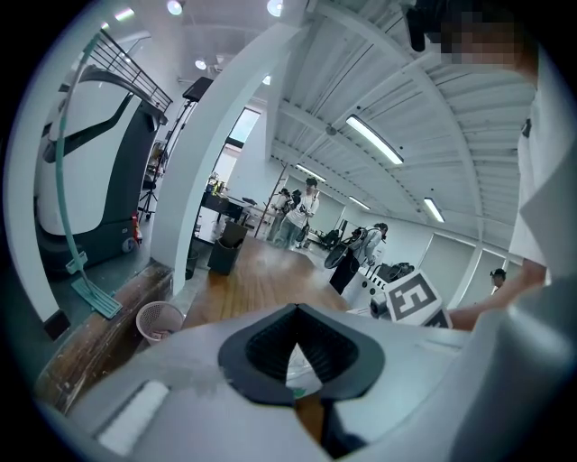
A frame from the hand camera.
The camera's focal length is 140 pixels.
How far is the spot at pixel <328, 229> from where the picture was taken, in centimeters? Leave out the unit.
442.7
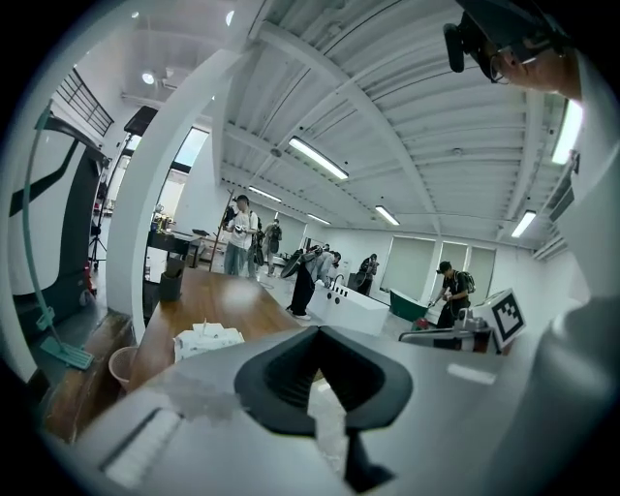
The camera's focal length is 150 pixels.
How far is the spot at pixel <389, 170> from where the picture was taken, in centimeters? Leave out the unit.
227.0
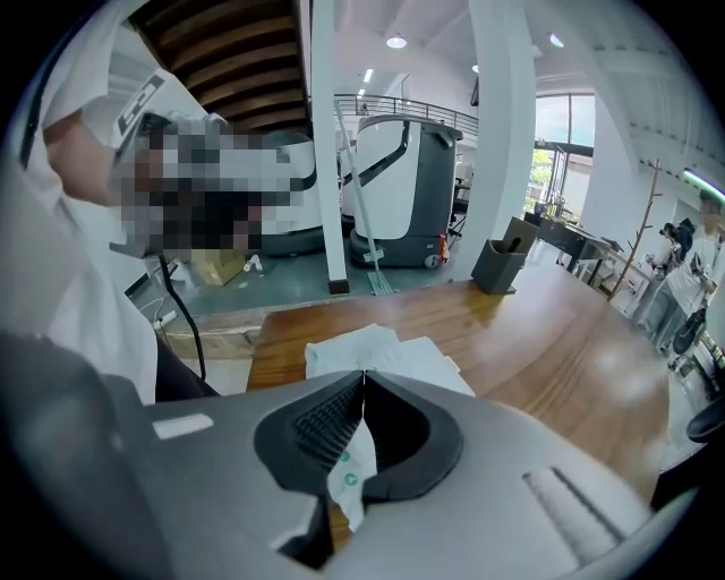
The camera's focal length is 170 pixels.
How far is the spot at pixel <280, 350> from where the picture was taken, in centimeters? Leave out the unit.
23.4
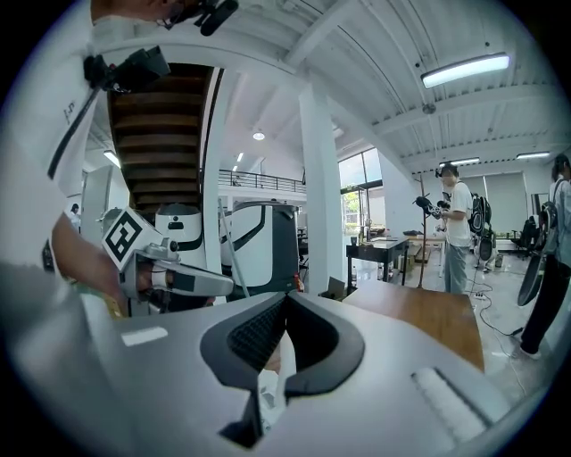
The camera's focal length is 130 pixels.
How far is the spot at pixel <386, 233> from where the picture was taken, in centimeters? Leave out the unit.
452.0
